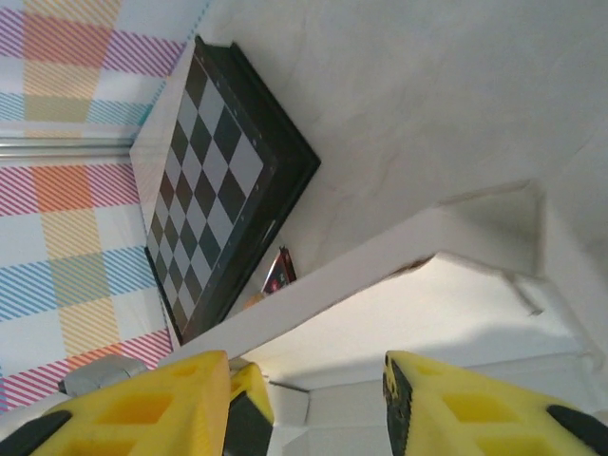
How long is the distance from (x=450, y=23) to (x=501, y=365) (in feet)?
0.644

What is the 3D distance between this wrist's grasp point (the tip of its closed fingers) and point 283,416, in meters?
0.230

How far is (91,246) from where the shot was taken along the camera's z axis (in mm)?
705

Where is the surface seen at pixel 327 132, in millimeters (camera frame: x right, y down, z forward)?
(22, -77, 298)

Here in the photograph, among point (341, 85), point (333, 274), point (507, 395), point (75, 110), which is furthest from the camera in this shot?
point (75, 110)

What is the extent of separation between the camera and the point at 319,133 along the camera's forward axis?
30.4cm

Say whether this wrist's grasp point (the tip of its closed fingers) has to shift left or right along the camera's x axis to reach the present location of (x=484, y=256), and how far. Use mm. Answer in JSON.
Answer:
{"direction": "right", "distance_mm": 55}

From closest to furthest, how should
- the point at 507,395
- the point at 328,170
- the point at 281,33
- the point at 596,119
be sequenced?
the point at 507,395 → the point at 596,119 → the point at 328,170 → the point at 281,33

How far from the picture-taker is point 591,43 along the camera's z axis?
0.163 m

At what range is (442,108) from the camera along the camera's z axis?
220 millimetres

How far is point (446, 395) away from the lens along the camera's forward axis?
69 mm

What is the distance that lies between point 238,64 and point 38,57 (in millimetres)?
289

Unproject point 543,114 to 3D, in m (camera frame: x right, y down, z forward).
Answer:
(0.119, -0.056, 0.180)

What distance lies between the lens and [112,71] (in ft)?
1.718

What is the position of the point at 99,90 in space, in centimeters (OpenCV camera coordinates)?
(-30.5, -21.1, 56.4)

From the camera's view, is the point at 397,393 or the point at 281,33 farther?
the point at 281,33

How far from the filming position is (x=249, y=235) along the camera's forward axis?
35.0 cm

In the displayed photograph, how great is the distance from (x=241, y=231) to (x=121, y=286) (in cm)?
49.0

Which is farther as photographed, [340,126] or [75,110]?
[75,110]

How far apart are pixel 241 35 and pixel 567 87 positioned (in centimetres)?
30.0

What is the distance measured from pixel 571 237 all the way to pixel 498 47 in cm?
10.3

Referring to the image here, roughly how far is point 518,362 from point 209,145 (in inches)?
12.22

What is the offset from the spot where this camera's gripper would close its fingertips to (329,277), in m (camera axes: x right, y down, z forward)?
(0.009, -0.017, 0.043)

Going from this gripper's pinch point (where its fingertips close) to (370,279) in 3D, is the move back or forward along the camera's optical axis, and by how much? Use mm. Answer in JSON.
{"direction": "forward", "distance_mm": 28}

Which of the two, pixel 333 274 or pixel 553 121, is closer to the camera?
pixel 333 274

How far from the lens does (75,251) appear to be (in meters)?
0.687

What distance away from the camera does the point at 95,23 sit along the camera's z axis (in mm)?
429
